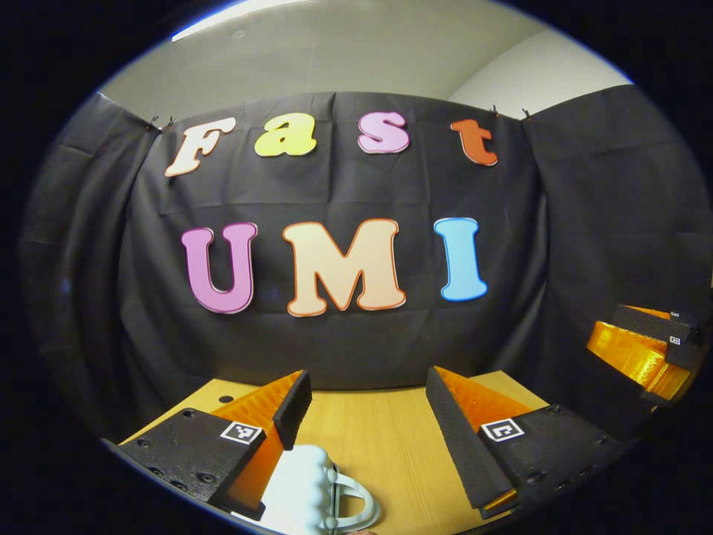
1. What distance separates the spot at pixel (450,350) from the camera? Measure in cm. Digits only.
66.0
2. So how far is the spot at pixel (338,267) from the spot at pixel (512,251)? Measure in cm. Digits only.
55.5
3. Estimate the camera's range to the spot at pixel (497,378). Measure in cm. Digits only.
59.4
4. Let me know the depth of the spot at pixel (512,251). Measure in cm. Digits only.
65.0
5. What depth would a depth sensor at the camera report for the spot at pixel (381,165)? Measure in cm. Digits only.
67.1
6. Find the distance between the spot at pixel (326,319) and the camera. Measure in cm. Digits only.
66.1
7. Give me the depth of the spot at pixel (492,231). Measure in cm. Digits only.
66.9
